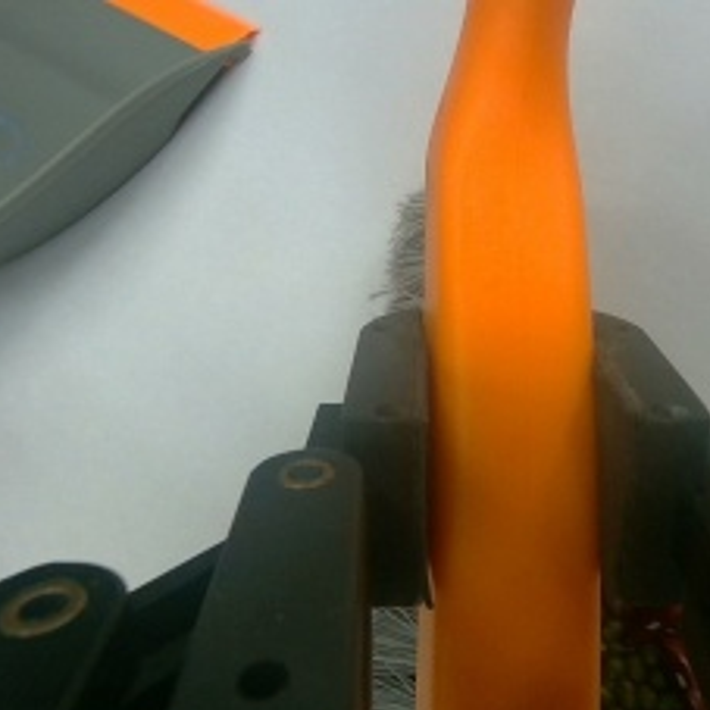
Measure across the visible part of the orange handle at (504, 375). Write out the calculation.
True size ≈ 2.0 cm
Edge pixels: (433, 375), (589, 375)
Size in the image = 589 - 433 = 156 px
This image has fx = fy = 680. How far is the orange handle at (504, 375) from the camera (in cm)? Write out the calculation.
Distance = focal length · true size / size in the image = 680 · 2.0 / 156 = 8.7 cm
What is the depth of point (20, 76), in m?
0.222
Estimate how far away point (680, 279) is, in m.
0.148
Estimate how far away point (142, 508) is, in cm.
17.1
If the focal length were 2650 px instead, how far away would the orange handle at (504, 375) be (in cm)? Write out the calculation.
Distance = focal length · true size / size in the image = 2650 · 2.0 / 156 = 34.0 cm
